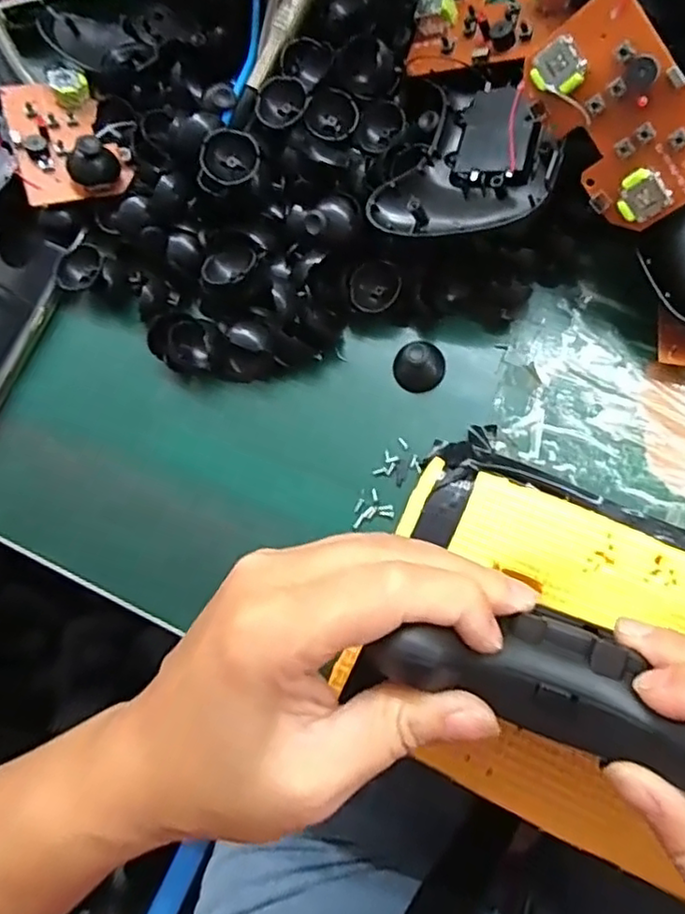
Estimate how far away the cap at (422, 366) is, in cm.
31.5
